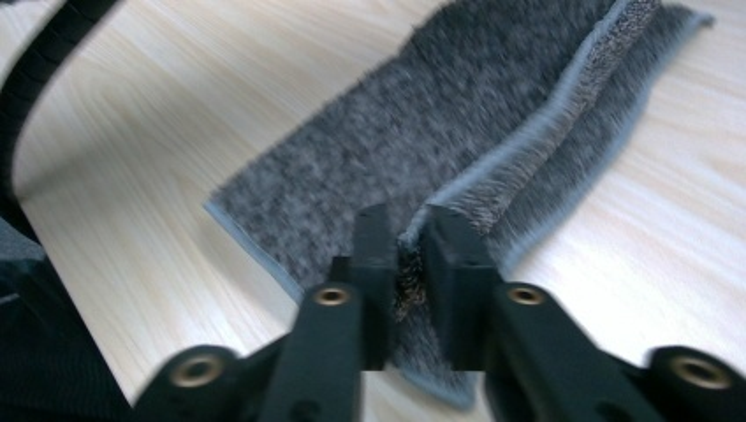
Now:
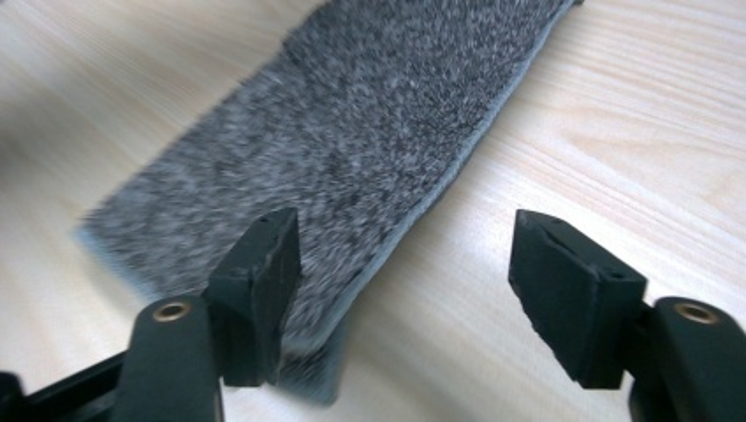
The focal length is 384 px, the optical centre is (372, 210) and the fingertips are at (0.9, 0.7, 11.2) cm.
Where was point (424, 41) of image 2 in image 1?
[552, 49]
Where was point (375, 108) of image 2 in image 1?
[505, 111]
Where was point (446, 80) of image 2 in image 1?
[572, 91]
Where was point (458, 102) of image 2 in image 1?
[588, 114]
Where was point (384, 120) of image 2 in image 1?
[515, 124]
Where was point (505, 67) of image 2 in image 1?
[635, 83]
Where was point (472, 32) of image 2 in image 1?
[597, 44]
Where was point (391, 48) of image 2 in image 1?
[518, 53]
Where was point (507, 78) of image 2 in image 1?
[638, 94]
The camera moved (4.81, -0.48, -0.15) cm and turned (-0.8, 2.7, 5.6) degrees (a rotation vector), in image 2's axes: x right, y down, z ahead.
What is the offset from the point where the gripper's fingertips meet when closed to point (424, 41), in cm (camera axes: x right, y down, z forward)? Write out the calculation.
Match in image 1: (552, 49)
Lens distortion: small
With the camera's turn undone = (552, 49) rotated by (0.8, -2.7, -5.6) degrees = (515, 30)
Parallax in x = 515 - 424 = 91 px
Pixels from centre = 515 - 372 = 143 px
Depth = (focal length * move right - pixels from centre * move ahead) / parallax = (384 * 4.81 - 143 * (-0.15)) / 91 = (1847.04 - (-21.45)) / 91 = 1868.49 / 91 = 20.5 cm
Right of the camera = (x - centre x) * depth / focal length = (424 - 372) * 20.5 / 384 = 2.8 cm
Down from the camera = (y - centre y) * depth / focal length = (41 - 210) * 20.5 / 384 = -9.0 cm
Offset = (right, down, depth) - fingertips = (2.8, -9.0, 20.5) - (0.9, 0.7, 11.2) = (1.9, -9.7, 9.3) cm
Would the fingertips close on that exact spot? no
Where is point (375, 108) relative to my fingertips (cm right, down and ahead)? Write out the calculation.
Match in image 1: (505, 111)
Lens distortion: small
With the camera's turn undone = (505, 111) rotated by (0.8, -2.7, -5.6) degrees = (475, 95)
Parallax in x = 475 - 375 = 100 px
Pixels from centre = 475 - 372 = 103 px
Depth = (focal length * move right - pixels from centre * move ahead) / parallax = (384 * 4.81 - 103 * (-0.15)) / 100 = (1847.04 - (-15.45)) / 100 = 1862.49 / 100 = 18.6 cm
Right of the camera = (x - centre x) * depth / focal length = (375 - 372) * 18.6 / 384 = 0.1 cm
Down from the camera = (y - centre y) * depth / focal length = (108 - 210) * 18.6 / 384 = -4.9 cm
Offset = (right, down, depth) - fingertips = (0.1, -4.9, 18.6) - (0.9, 0.7, 11.2) = (-0.8, -5.6, 7.4) cm
Would the fingertips close on that exact spot? no
